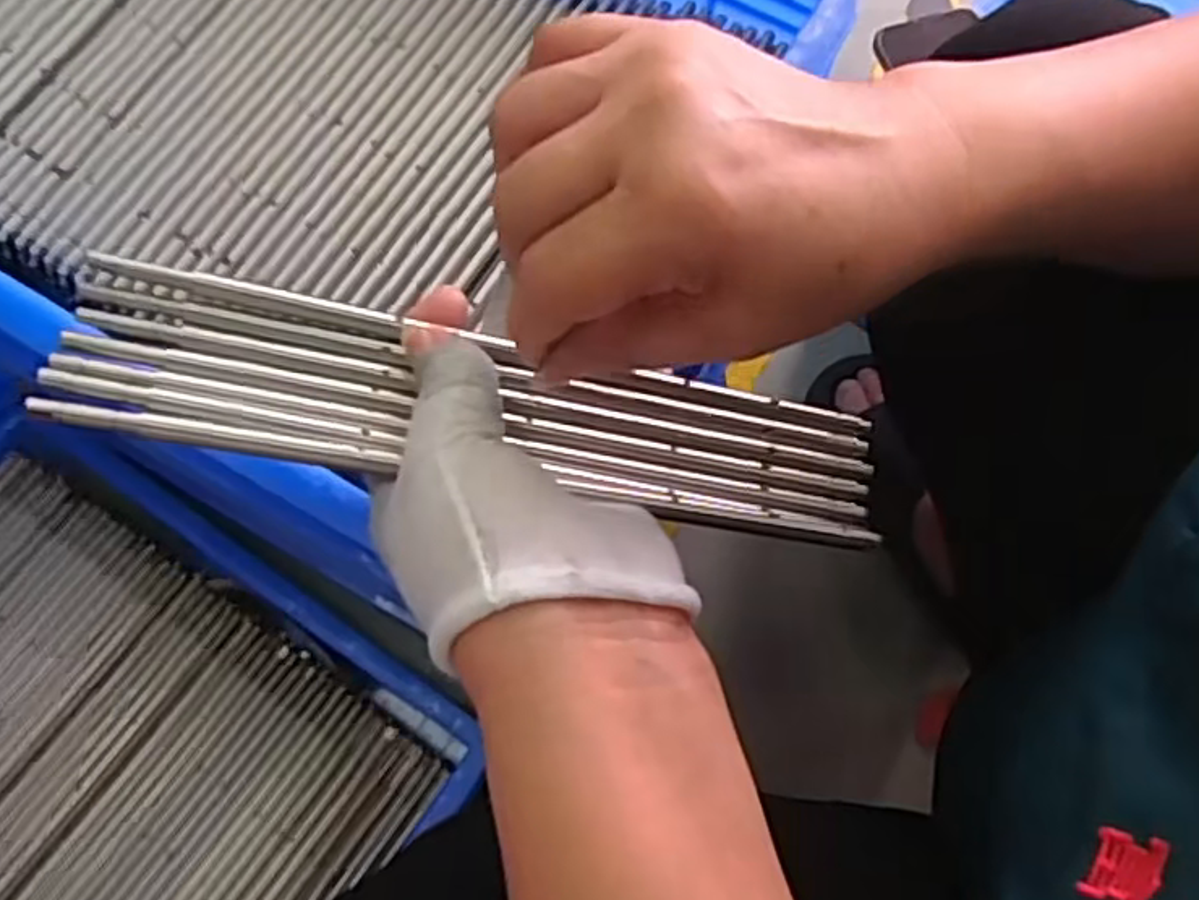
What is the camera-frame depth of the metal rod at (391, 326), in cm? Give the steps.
Edge pixels: (82, 276), (878, 391)
Real size across the line of sight ≈ 25.9 cm
Size in pixels = √((878 - 82)² + (391 - 276)²) = 804 px
Focal length ≈ 980 px
Depth = focal length × real size / size in pixels = 980 × 25.9 / 804 = 31.6 cm
